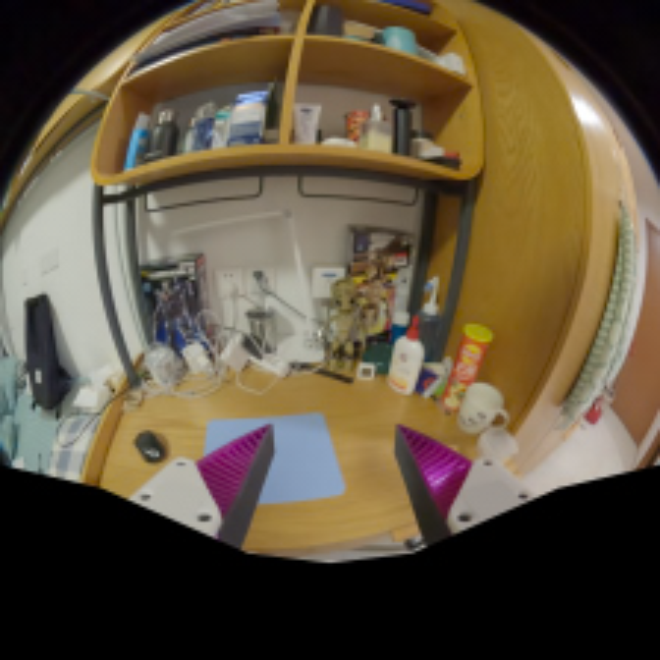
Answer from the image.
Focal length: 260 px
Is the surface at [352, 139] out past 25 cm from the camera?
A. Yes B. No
A.
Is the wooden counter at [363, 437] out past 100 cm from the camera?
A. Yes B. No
B.
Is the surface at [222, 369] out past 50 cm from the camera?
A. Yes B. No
A.
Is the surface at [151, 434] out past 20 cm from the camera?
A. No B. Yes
B.
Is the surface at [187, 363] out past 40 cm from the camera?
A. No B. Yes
B.
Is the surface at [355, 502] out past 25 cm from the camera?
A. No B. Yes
B.
